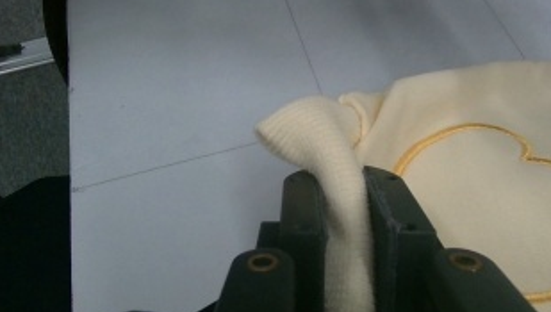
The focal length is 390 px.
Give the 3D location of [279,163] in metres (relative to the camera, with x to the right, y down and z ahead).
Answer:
(0.002, 0.003, 0.154)

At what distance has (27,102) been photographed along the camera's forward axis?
3.349ft

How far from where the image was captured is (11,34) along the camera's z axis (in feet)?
3.734

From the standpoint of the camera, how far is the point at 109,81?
0.182 metres

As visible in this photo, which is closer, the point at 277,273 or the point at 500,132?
the point at 277,273

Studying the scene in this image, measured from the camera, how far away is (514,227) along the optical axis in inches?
4.45

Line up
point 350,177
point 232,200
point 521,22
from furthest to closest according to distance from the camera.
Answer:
point 521,22, point 232,200, point 350,177

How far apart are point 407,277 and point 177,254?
0.301 ft

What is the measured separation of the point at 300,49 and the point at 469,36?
0.258 feet

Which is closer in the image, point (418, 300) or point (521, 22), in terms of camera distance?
point (418, 300)

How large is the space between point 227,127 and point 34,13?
126.6 centimetres

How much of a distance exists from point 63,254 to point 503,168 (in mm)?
208

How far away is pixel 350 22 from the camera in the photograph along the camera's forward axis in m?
0.186

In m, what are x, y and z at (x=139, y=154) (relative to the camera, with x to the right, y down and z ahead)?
(-0.055, 0.000, 0.162)

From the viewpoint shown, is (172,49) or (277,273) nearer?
(277,273)

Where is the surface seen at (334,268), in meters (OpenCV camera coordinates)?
(0.013, 0.025, 0.086)

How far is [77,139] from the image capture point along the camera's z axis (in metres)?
0.168

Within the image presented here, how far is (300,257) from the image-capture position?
0.076 meters

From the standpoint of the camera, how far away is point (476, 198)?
0.116 metres

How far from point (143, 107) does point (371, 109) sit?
98 mm

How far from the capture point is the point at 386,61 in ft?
0.569

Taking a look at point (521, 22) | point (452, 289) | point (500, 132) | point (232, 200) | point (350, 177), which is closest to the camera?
point (452, 289)

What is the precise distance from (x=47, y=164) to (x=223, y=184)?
93.2 cm
